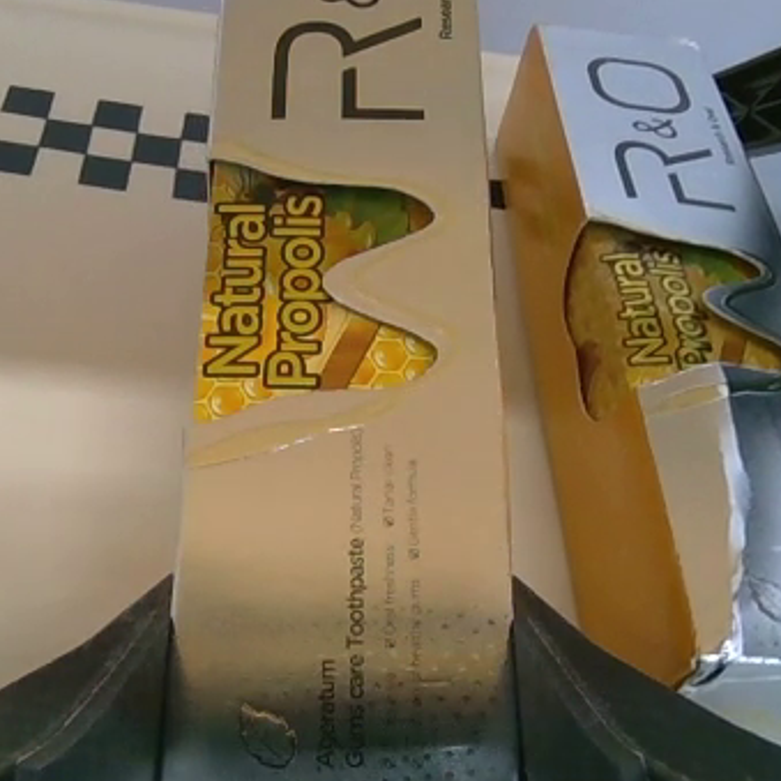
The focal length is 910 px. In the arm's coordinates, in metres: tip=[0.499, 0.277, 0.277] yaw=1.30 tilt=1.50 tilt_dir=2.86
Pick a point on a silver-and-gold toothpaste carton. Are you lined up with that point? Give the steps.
Silver-and-gold toothpaste carton: pixel (339, 378)
Where the gripper would land if it went straight down: (342, 596)
Offset right in the picture ≈ -0.005 m
Offset up in the picture ≈ 0.019 m
Picture right, in the arm's axes = (cos(yaw), sin(yaw)) = (cos(1.30), sin(1.30)) = (0.267, 0.964)
Picture up, in the arm's axes = (-sin(yaw), cos(yaw)) = (-0.964, 0.267)
Move = offset right × picture right + offset up × picture up = -0.005 × (0.267, 0.964) + 0.019 × (-0.964, 0.267) = (-0.020, 0.000) m
Goal = tip + move = (0.499, 0.277) + (-0.020, 0.000) = (0.479, 0.277) m
Distance to move = √((-0.020)² + 0.000²) = 0.02000 m
Lined up (within 0.02 m)? 0.02000 ≥ 0.02, so no
